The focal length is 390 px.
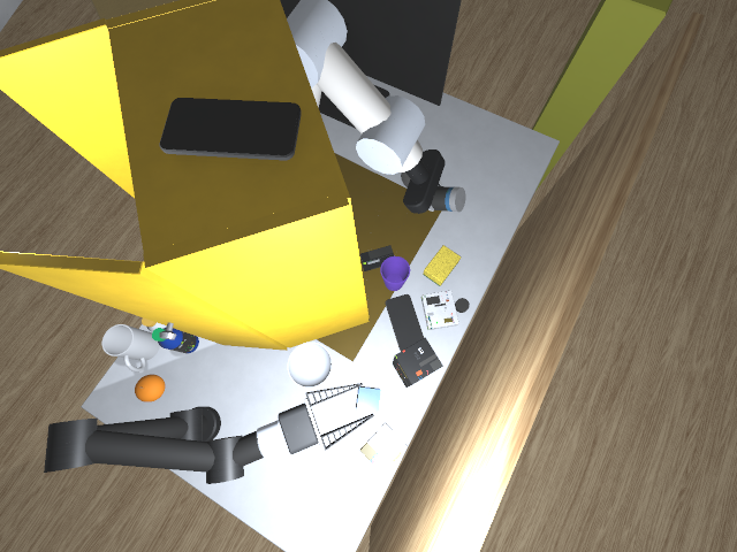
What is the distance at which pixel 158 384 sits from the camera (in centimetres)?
93.9

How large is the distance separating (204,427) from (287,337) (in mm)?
289

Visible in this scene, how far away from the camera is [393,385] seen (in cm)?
96.4

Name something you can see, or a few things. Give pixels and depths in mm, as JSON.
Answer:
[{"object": "block", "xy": [367, 399], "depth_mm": 769}, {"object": "bottle", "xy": [449, 199], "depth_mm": 915}, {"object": "box", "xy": [384, 447], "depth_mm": 894}, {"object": "bowl", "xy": [310, 365], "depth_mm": 982}]

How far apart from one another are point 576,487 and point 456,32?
2209 millimetres

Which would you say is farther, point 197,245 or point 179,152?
point 179,152

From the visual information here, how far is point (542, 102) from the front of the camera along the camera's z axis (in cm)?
193.0

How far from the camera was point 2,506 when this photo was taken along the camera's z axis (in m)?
1.45

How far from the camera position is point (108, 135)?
64.1cm

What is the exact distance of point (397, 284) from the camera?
94.4 centimetres

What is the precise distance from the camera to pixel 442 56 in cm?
91.0

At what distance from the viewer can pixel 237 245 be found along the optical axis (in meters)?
0.41

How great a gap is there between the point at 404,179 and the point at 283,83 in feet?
2.25

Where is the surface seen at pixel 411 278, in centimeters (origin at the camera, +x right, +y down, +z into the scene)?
(11.7, 0.8, 104.7)

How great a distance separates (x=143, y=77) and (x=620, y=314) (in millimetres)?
1775

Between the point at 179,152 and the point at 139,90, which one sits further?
the point at 139,90

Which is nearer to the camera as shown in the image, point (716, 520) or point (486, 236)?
point (486, 236)

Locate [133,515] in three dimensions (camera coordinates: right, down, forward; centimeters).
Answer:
(-87.0, 88.8, 143.0)
